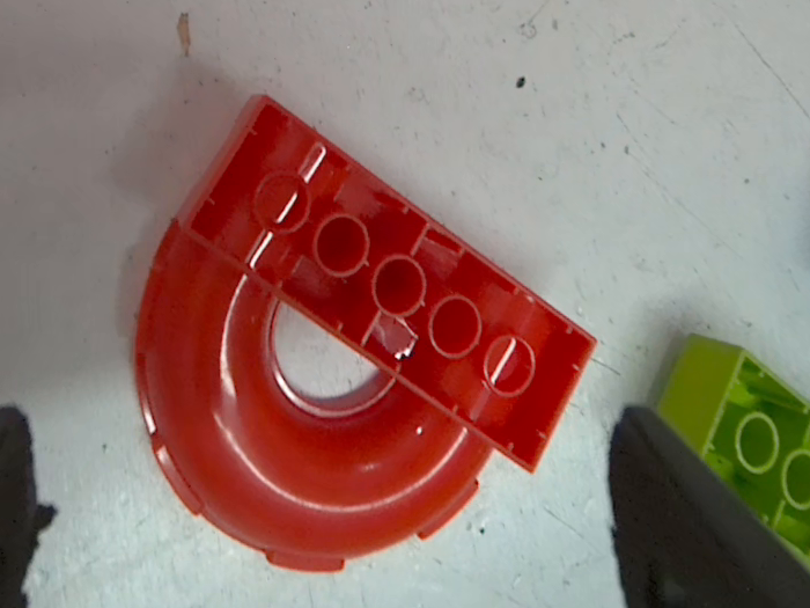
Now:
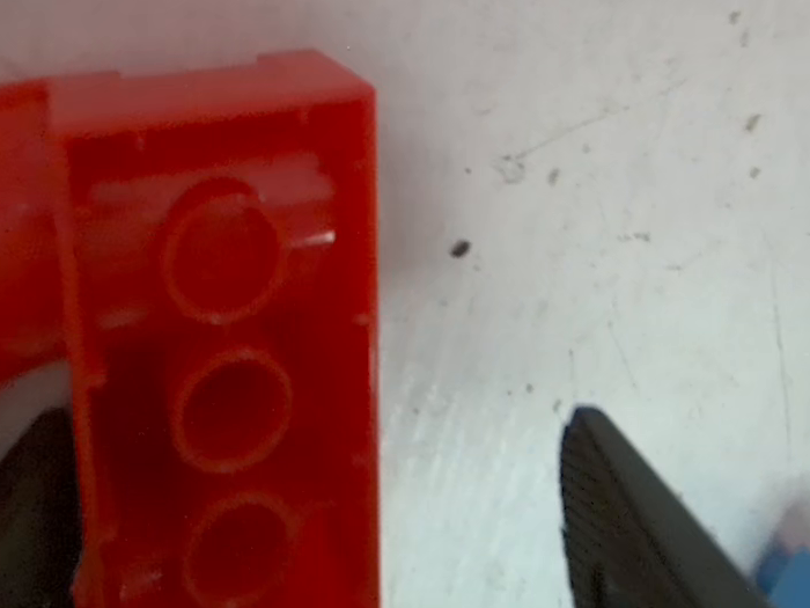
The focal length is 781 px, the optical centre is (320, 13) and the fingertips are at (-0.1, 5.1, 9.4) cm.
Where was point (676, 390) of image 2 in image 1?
[705, 116]
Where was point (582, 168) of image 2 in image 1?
[570, 13]
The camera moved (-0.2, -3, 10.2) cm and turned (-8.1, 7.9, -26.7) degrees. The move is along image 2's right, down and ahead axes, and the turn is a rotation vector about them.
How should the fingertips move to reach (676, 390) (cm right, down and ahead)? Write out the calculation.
Same point in image 1: (705, 116)
Lens distortion: small
Without the rotation = (705, 116) rotated by (8.1, -7.9, 26.7) degrees = (520, 133)
Parallax in y = 133 - 390 = -257 px
Pixels from centre = 133 - 13 = 120 px
Depth = (focal length · move down - pixels from centre · move ahead) / parallax = (781 · (-3) - 120 · 10.2) / (-257) = (-2343 - 1224) / (-257) = -3567 / (-257) = 13.9 cm
Right of the camera ≈ 6.3 cm
Down from the camera ≈ 6.3 cm
Offset = (right, down, depth) - fingertips = (6.3, 6.3, 13.9) - (-0.1, 5.1, 9.4) = (6.4, 1.2, 4.5) cm
Would the fingertips close on that exact spot? no
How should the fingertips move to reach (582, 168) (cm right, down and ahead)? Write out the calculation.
Same point in image 1: (570, 13)
Lens distortion: small
Without the rotation = (570, 13) rotated by (8.1, -7.9, 26.7) degrees = (458, -7)
Parallax in y = -7 - 168 = -175 px
Pixels from centre = -7 - 13 = -20 px
Depth = (focal length · move down - pixels from centre · move ahead) / parallax = (781 · (-3) - (-20) · 10.2) / (-175) = (-2343 - (-204)) / (-175) = -2139 / (-175) = 12.2 cm
Right of the camera = (x - centre x) · depth / focal length = (582 - 320) · 12.2 / 781 = 4.1 cm
Down from the camera = (y - centre y) · depth / focal length = (168 - 13) · 12.2 / 781 = 2.4 cm
Offset = (right, down, depth) - fingertips = (4.1, 2.4, 12.2) - (-0.1, 5.1, 9.4) = (4.2, -2.7, 2.8) cm
Would the fingertips close on that exact spot? no
